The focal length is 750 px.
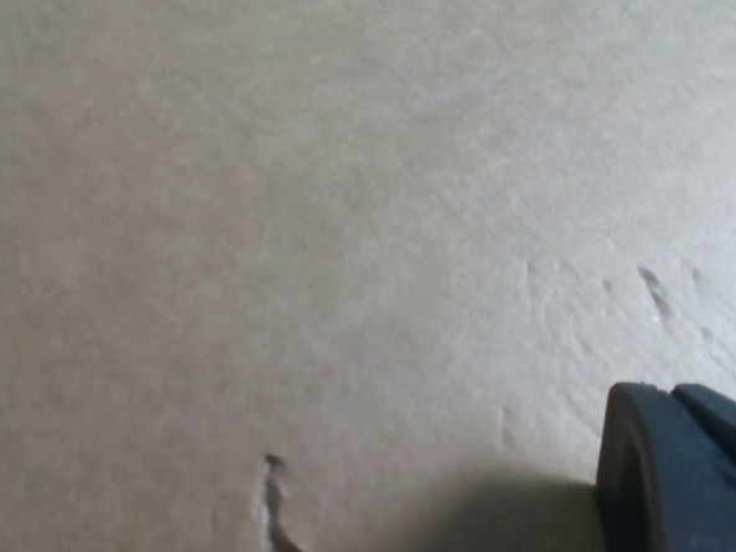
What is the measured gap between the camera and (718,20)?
0.736 feet

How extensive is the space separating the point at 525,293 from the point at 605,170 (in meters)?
0.05

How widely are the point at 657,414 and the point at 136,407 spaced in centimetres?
6.9

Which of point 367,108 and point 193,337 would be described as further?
point 367,108

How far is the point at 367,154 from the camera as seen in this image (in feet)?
0.43

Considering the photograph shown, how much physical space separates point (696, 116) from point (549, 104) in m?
0.05

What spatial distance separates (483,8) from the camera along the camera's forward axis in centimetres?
17.7

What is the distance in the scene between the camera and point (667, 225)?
0.16 metres

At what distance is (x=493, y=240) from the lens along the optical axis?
13.3 cm

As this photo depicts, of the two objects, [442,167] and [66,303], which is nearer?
[66,303]

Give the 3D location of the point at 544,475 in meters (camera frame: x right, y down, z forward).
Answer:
(0.026, 0.029, 0.109)

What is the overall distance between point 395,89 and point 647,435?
0.08 metres

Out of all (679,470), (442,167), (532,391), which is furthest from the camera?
(442,167)

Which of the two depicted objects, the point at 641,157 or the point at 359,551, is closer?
the point at 359,551

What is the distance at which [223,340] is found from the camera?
9.9 cm

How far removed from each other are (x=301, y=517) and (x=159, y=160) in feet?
0.18

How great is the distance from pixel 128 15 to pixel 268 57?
0.079ft

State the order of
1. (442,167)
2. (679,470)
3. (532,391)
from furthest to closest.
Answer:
(442,167) → (532,391) → (679,470)

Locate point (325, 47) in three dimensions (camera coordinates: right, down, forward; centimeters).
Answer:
(-0.8, -4.4, 14.4)

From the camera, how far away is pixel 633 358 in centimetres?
13.2

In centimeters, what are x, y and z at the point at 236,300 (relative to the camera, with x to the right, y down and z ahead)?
(-1.8, 0.3, 10.4)

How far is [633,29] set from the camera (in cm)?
20.1

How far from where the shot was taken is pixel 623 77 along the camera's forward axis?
0.609 ft
